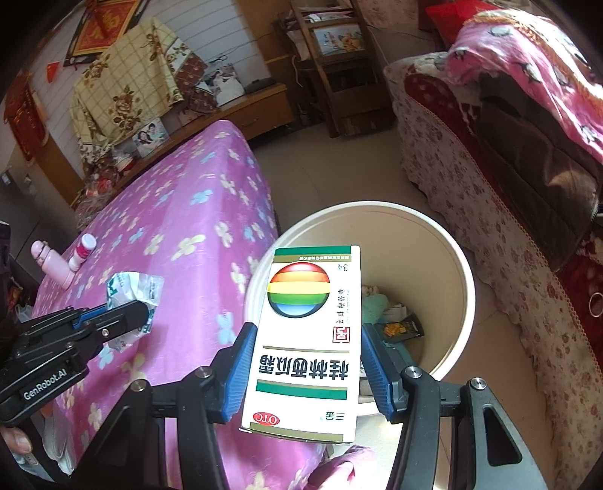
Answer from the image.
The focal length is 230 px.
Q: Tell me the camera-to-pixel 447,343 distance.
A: 8.2 inches.
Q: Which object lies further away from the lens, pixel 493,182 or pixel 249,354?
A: Pixel 493,182.
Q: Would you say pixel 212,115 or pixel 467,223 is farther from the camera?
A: Pixel 212,115.
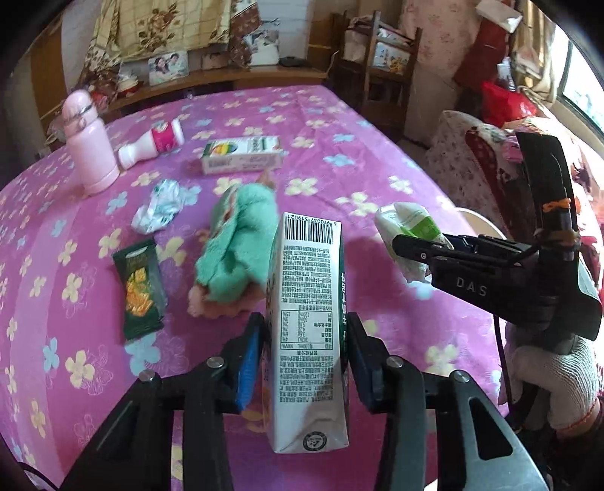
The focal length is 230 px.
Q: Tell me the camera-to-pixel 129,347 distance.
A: 5.6 inches.
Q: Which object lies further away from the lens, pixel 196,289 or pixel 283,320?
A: Pixel 196,289.
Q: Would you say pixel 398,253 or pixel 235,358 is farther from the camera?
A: Pixel 398,253.
